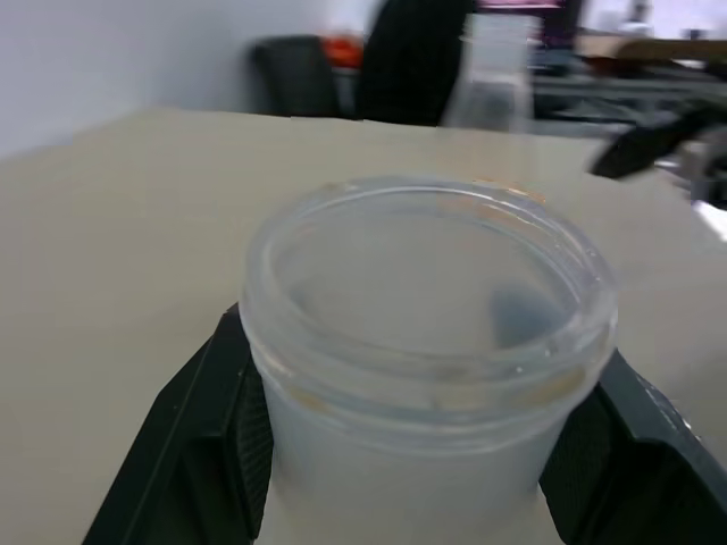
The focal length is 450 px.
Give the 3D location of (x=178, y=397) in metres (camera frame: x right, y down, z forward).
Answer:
(-0.025, 0.017, 0.061)

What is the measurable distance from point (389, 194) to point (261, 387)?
1.57 inches

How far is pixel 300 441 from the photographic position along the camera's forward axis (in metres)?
0.064

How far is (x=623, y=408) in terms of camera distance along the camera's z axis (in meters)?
0.062

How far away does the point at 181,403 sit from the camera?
0.198 feet

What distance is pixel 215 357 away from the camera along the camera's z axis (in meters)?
0.067

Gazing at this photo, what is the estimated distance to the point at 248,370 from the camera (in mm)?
65

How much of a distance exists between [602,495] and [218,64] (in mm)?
965

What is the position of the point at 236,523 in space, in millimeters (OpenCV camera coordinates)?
(-19, 37, 65)

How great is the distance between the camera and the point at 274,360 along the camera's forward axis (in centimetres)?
6.2

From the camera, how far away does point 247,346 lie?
6.8cm

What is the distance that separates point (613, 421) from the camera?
6.0 centimetres

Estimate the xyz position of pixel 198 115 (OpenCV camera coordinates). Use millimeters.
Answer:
(-296, -286, 801)

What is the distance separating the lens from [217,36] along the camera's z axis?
2.781ft
